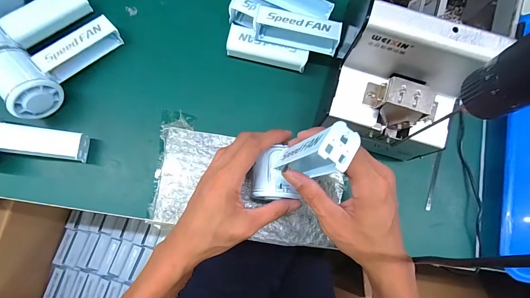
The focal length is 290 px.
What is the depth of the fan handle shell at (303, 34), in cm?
33.8
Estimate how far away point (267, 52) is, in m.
0.35
